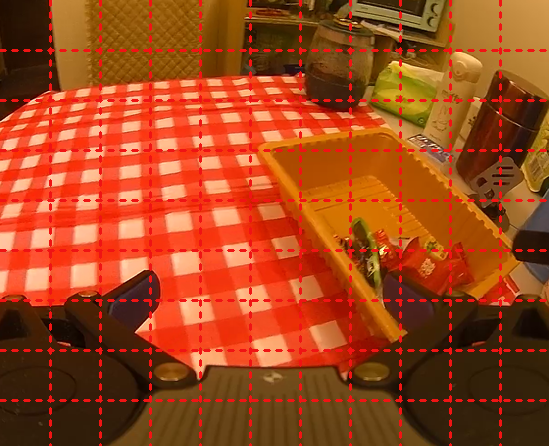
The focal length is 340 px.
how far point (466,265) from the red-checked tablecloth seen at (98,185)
Approximately 462 millimeters

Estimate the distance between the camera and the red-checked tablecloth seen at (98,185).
Approximately 398 millimeters

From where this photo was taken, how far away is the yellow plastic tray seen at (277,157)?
Approximately 396 millimeters

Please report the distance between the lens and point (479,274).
Approximately 356 millimeters

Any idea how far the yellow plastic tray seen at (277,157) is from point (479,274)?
Approximately 285 millimeters

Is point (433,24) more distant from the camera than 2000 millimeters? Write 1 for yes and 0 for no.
0

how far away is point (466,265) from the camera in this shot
Approximately 351 millimeters

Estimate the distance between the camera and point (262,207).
Approximately 412 millimeters

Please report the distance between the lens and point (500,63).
Approximately 951 millimeters

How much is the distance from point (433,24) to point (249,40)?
Approximately 797 millimeters

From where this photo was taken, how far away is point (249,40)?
Approximately 1294 millimeters

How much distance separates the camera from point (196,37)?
Approximately 1069 millimeters

